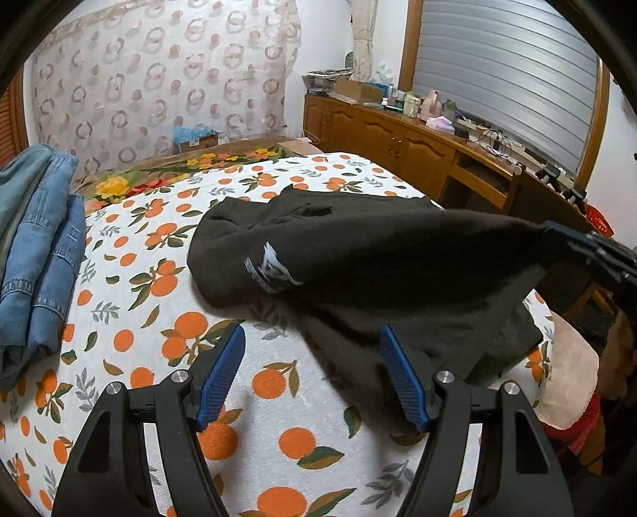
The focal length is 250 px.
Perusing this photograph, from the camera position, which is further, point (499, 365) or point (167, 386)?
point (499, 365)

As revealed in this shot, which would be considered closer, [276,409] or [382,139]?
[276,409]

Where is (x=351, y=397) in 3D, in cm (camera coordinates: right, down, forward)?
(2.4, 8.1, 13.4)

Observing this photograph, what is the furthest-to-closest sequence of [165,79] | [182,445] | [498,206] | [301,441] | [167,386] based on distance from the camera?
[165,79] → [498,206] → [301,441] → [167,386] → [182,445]

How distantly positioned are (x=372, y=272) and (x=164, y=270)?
177 millimetres

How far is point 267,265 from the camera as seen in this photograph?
0.159m

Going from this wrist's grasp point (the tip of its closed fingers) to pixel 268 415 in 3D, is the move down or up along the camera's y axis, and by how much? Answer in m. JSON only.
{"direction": "down", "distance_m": 0.052}

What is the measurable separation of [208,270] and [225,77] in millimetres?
1931

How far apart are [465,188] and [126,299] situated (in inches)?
61.22

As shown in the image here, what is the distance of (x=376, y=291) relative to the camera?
0.159 metres

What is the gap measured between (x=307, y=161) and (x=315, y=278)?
0.287m

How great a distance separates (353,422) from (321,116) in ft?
6.774

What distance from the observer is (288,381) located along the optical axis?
0.140 meters

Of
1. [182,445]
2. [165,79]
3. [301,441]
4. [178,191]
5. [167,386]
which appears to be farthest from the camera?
[165,79]

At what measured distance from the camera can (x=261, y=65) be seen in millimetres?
1389

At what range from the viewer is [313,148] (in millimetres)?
1265

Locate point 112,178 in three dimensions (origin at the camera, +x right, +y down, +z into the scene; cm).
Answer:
(-96.8, -42.3, 83.6)

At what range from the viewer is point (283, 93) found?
5.374ft

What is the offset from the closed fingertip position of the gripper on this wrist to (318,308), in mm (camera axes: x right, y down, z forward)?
(4, -6, 37)

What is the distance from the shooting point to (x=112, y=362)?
4.87 inches

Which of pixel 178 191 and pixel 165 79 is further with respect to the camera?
pixel 165 79

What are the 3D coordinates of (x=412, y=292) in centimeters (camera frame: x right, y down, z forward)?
(6.6, 1.7, 15.3)

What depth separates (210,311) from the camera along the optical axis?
0.556 feet

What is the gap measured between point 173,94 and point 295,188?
1.780 meters

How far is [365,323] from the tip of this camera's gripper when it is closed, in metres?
0.040

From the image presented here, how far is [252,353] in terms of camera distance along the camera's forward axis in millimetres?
151

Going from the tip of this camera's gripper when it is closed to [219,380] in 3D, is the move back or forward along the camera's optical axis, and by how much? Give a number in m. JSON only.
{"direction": "back", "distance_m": 0.051}
